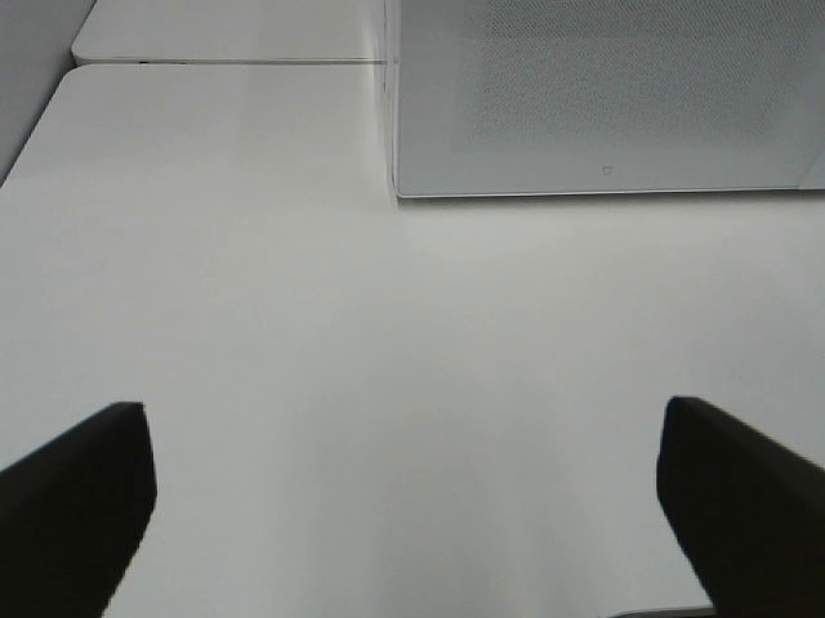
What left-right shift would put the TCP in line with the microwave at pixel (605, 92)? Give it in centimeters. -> 14.5 cm to the right
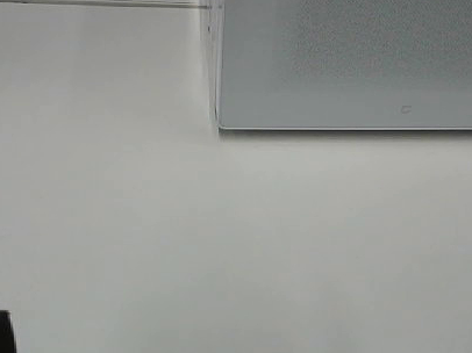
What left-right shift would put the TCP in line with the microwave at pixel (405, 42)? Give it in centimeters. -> 12.4 cm to the right
